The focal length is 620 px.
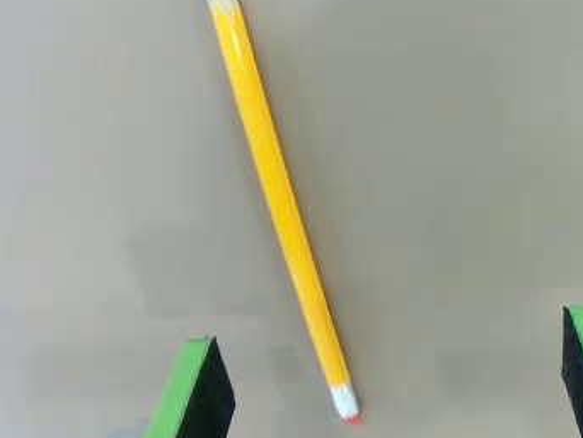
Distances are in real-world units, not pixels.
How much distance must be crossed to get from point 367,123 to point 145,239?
0.08 m

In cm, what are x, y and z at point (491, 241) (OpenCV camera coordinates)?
(5.6, 0.7, 16.9)

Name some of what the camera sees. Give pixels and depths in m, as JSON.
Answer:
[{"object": "pencil", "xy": [275, 171], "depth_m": 0.163}]

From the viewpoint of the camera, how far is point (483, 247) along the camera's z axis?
17.0cm

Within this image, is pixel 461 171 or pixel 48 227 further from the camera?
pixel 48 227

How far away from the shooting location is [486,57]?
146 mm

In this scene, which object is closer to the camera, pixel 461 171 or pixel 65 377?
pixel 461 171

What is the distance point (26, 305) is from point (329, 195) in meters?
0.12

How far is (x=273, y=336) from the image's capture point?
0.20 meters

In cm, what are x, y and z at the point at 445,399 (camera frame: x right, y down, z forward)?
(5.0, 6.1, 19.7)

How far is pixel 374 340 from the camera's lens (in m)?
0.19

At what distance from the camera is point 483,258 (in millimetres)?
171

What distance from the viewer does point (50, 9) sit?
16.2 cm

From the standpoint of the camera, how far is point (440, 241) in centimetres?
17.1

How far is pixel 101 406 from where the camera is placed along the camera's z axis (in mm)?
230

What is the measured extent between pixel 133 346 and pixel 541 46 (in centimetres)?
16.3

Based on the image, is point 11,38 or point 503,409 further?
point 503,409
